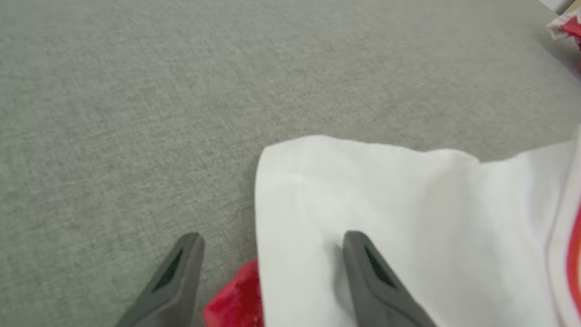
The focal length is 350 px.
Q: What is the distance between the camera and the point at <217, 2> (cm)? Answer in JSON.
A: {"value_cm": 21.5}
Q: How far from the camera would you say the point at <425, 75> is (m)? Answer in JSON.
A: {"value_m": 0.220}
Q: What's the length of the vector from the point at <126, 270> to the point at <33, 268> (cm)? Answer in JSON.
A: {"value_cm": 2.5}
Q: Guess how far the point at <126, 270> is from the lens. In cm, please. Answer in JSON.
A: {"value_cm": 9.9}
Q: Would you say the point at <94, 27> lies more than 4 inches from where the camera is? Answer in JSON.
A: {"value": true}
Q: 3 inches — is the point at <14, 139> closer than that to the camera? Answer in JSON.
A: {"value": false}
